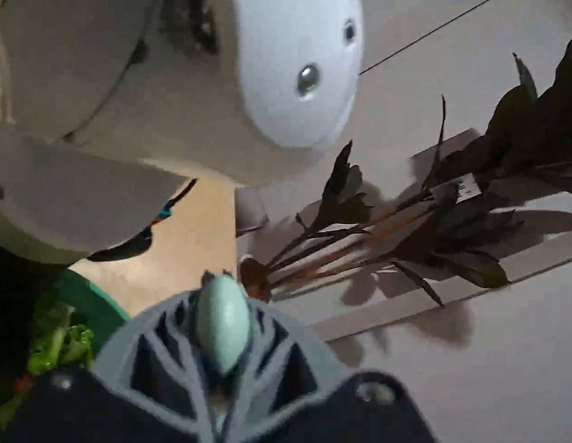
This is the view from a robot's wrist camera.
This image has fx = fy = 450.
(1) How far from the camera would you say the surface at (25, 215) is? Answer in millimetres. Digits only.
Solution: 136
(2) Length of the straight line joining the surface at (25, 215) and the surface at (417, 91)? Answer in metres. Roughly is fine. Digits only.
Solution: 2.11
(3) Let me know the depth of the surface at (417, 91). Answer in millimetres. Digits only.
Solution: 2042
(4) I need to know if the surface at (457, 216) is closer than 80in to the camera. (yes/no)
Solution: yes
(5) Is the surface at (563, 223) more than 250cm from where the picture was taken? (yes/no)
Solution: no
